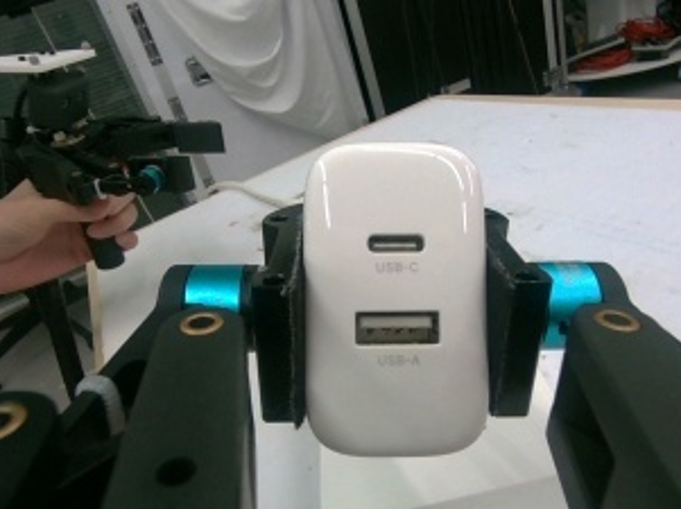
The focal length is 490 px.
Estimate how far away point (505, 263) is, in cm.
8.9
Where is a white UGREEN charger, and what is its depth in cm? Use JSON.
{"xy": [392, 227], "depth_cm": 9.3}
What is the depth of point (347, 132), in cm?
185.9
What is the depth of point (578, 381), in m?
0.074
